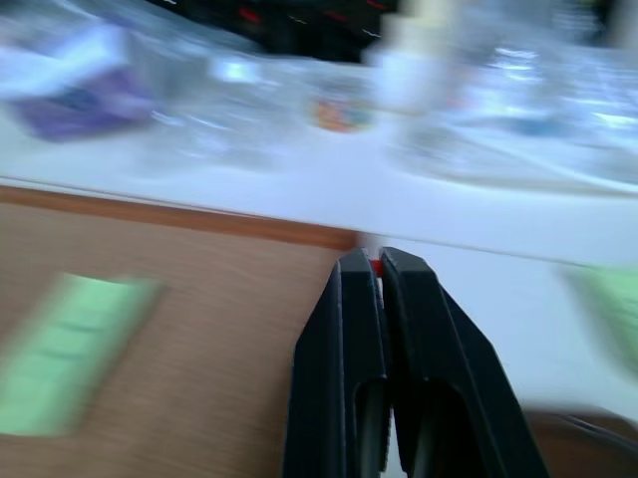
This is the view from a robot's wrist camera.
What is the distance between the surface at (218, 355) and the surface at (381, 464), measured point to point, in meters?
The real-world distance between the surface at (218, 355) and the surface at (381, 464) is approximately 0.138 m.
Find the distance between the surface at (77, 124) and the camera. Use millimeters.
Looking through the camera, the surface at (77, 124) is about 384 mm away.
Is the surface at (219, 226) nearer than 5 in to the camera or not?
no
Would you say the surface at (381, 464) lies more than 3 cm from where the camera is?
yes
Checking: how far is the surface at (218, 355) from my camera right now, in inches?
Looking through the camera, the surface at (218, 355) is about 7.3 in away.
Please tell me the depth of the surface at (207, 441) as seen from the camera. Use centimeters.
The camera is separated from the surface at (207, 441) by 15.5 cm.
